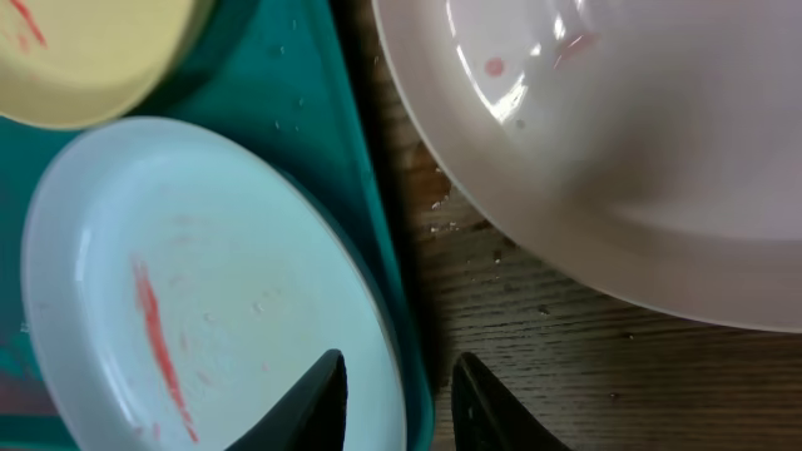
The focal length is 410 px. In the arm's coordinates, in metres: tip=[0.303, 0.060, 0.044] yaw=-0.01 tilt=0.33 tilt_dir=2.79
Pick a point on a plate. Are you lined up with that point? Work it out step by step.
Plate: at (196, 286)
Where the gripper would land: (443, 279)
Offset right in the picture ≈ -0.100 m
Offset up in the picture ≈ -0.013 m
Picture right, in the arm's axes = (cos(yaw), sin(yaw)) = (cos(-0.01), sin(-0.01)) = (1.000, -0.010)
Picture up, in the arm's axes = (-sin(yaw), cos(yaw)) = (0.010, 1.000)
Move = offset right * picture right + offset up * picture up = -0.100 * (1.000, -0.010) + (-0.013) * (0.010, 1.000) = (-0.100, -0.012) m
Goal = tip + move = (0.303, 0.060) + (-0.100, -0.012) = (0.203, 0.048) m
Length of the move = sqrt((-0.100)^2 + (-0.012)^2) = 0.101 m
Lined up (within 0.02 m)? 0.101 >= 0.02, so no
